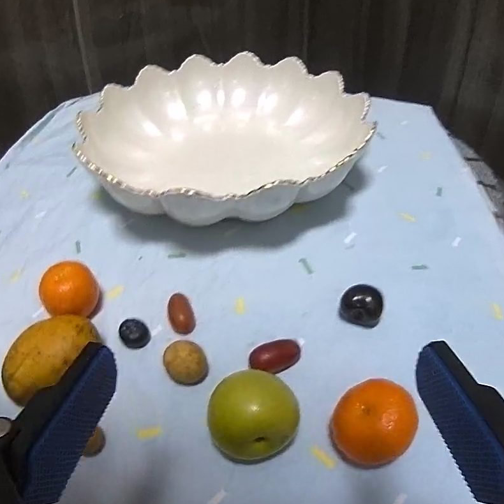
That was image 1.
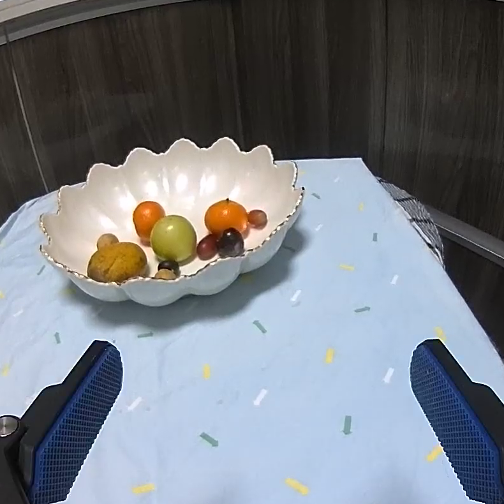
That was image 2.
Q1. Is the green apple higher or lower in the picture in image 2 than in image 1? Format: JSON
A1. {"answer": "higher"}

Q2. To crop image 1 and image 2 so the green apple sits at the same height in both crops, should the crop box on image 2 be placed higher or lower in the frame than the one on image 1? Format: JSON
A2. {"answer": "higher"}

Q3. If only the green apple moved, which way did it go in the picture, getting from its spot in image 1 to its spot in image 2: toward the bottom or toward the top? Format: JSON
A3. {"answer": "toward the top"}

